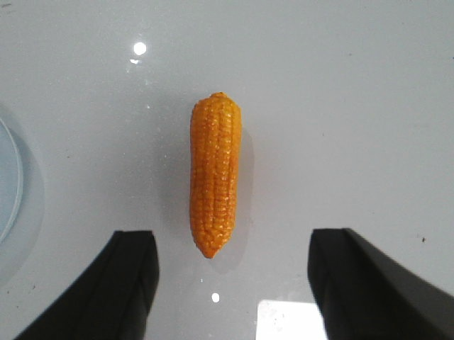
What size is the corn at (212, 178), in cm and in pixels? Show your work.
True size ~ 13.8 cm
Opposite edges: (208, 257), (218, 93)
Size in pixels = sqrt((218 - 208)**2 + (257 - 93)**2) = 164 px
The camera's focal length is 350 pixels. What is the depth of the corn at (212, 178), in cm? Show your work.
Depth = focal length * true size / size in pixels = 350 * 13.8 / 164 = 29.5 cm
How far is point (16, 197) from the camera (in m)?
0.319
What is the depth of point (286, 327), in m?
0.299
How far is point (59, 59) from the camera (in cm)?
34.7
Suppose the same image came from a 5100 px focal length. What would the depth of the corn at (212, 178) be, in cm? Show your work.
Depth = focal length * true size / size in pixels = 5100 * 13.8 / 164 = 429.1 cm
